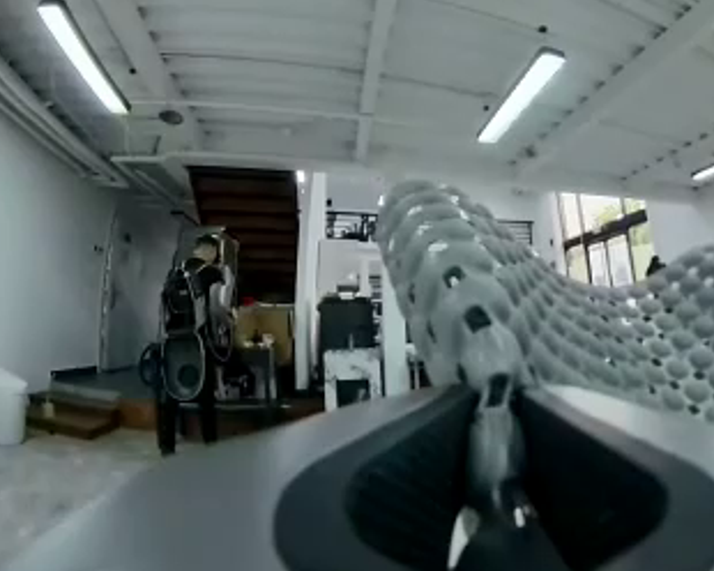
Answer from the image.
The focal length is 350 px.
What's the camera's distance to the spot at pixel column 413, row 90? No need to be exact.
Answer:
2.5 m.
How far is the spot at pixel column 671, row 157 from me, looking through this camera? No need to be exact.
Answer:
2.8 m.
What is the depth value of the spot at pixel column 692, row 42? No need to be exact.
Answer:
1.1 m.
Please tell me the depth of the spot at pixel column 404, row 162 as seen from the camera. No need to be exact.
Answer:
3.5 m.
Camera-to-spot at pixel column 606, row 74 range? No need to be exact.
Answer:
1.9 m.
Quick one: depth of the spot at pixel column 335, row 270? No need to be exact.
Answer:
5.2 m.
Give the depth of the spot at pixel column 703, row 235 relative to the camera. No need to be exact.
Answer:
3.0 m.
